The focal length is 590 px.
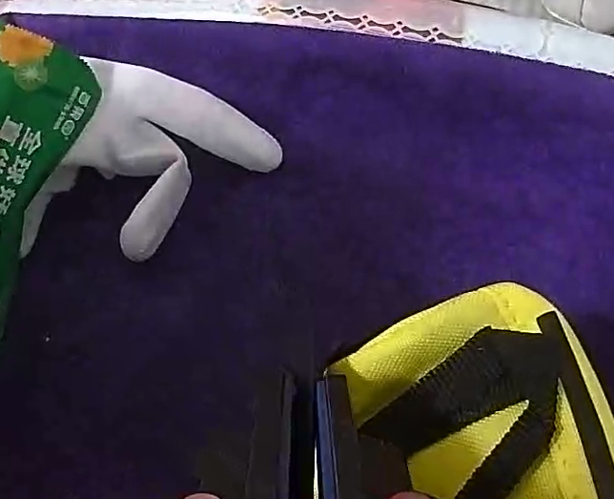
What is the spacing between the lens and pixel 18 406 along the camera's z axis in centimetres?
17.6

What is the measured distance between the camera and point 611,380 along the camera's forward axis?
0.466 ft

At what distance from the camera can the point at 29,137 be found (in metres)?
0.186

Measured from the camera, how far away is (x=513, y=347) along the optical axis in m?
0.116

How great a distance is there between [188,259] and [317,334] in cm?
5.4

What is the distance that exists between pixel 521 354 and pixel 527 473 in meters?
0.025

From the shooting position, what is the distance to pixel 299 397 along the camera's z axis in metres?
0.117

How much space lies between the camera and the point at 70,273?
0.202 meters

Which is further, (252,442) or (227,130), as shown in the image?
(227,130)

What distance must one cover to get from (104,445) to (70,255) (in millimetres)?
75

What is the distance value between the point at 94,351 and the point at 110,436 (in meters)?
0.031

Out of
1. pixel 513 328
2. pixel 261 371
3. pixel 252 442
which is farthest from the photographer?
pixel 261 371

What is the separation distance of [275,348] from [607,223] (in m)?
0.112

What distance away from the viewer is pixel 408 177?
20.2cm

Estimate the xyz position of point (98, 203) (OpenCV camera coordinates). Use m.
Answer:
(-0.080, -0.018, 0.216)

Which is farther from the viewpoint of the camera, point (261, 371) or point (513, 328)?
point (261, 371)

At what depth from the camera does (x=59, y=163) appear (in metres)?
0.204

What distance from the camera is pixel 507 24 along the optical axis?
197mm

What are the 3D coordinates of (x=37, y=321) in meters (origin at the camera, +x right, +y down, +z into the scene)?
(-0.096, 0.026, 0.193)

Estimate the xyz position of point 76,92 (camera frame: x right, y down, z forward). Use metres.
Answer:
(-0.082, -0.056, 0.194)

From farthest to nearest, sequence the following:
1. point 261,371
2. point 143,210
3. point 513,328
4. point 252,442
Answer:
point 143,210 > point 261,371 > point 513,328 > point 252,442

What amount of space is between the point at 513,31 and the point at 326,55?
70 millimetres

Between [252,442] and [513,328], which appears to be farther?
[513,328]
